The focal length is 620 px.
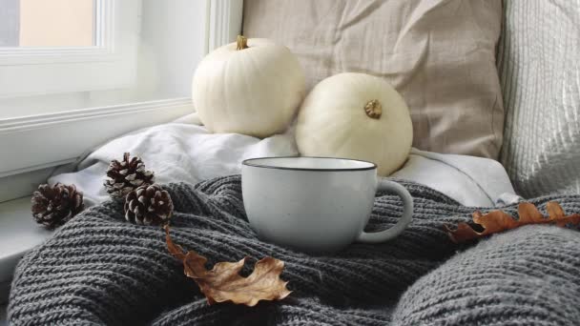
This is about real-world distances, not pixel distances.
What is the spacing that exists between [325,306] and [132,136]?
0.52 metres

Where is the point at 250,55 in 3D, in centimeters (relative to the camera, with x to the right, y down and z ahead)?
(-6, -17, 98)

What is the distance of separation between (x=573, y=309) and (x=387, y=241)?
245mm

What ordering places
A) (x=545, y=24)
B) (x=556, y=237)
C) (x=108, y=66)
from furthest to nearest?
(x=108, y=66) → (x=545, y=24) → (x=556, y=237)

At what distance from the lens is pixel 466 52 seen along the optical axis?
1001 mm

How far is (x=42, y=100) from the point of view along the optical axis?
41.9 inches

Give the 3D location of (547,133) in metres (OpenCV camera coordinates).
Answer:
(0.39, -0.04, 0.94)

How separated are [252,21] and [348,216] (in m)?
0.73

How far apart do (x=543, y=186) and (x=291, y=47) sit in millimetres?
507

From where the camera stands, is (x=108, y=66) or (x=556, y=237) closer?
(x=556, y=237)

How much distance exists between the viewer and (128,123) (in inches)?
40.1

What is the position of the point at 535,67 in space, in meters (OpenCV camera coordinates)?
(0.39, -0.15, 0.97)

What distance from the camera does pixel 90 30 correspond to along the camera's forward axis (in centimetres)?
118

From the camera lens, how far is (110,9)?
118 cm

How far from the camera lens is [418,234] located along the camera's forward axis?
646 millimetres

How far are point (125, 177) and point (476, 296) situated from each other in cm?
42

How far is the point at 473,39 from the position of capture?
1.01m

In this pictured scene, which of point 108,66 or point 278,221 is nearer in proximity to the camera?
point 278,221

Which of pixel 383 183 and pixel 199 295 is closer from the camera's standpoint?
pixel 199 295

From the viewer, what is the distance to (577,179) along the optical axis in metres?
0.92

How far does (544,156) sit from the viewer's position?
940 mm

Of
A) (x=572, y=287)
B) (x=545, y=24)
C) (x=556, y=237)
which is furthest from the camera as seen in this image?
(x=545, y=24)

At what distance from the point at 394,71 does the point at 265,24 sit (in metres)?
0.30
